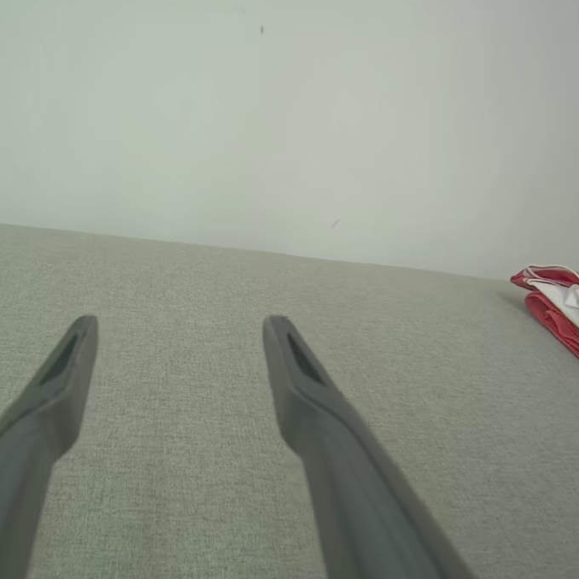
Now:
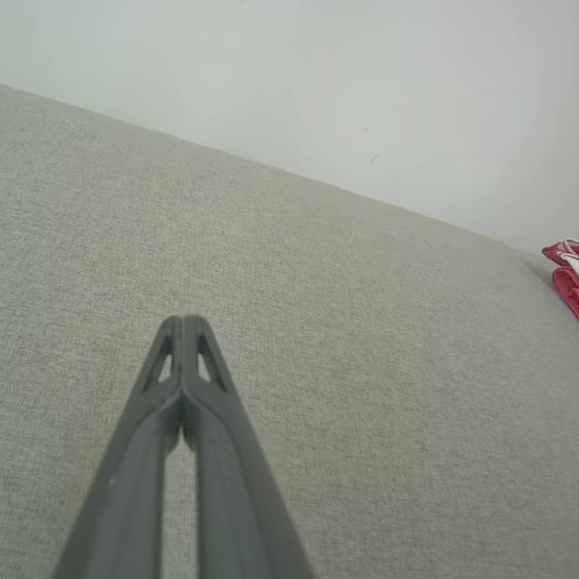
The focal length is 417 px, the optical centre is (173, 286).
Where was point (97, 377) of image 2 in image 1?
[89, 490]
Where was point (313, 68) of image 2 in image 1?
[261, 156]
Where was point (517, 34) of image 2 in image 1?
[433, 94]
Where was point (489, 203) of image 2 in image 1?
[456, 240]
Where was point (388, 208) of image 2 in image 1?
[353, 268]
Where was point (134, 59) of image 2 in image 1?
[102, 177]
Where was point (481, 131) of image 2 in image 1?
[427, 180]
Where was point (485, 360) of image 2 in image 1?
[466, 402]
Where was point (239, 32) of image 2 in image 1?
[189, 139]
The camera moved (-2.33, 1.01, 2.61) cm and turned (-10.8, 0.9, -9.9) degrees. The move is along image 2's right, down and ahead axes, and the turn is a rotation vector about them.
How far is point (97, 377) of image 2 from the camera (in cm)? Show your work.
Match in image 1: (89, 490)
Lens distortion: small
Corrected for the turn = (89, 490) rotated by (10.8, -0.9, 9.9) degrees = (63, 384)
Parallax in x = 63 - 97 = -34 px
Pixels from centre = 63 - 173 = -110 px
Depth = (focal length * move right - pixels from centre * move ahead) / parallax = (417 * (-2.33) - (-110) * 2.61) / (-34) = (-971.61 - (-287.1)) / (-34) = -684.51 / (-34) = 20.1 cm
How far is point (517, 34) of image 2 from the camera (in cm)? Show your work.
Match in image 1: (433, 94)
Lens distortion: too large to triangulate
Estimated depth: about 48.8 cm
